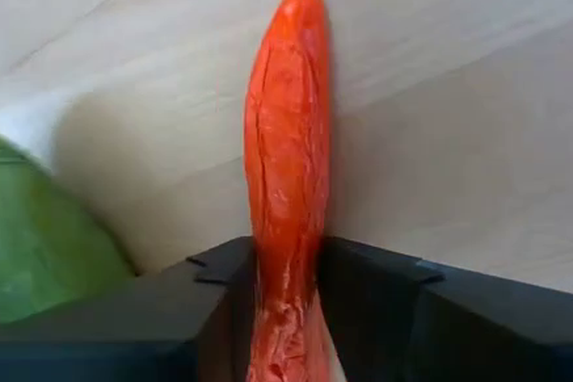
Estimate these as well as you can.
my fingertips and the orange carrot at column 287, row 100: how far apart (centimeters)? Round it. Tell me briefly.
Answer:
The orange carrot lies roughly 4 centimeters from the fingertips.
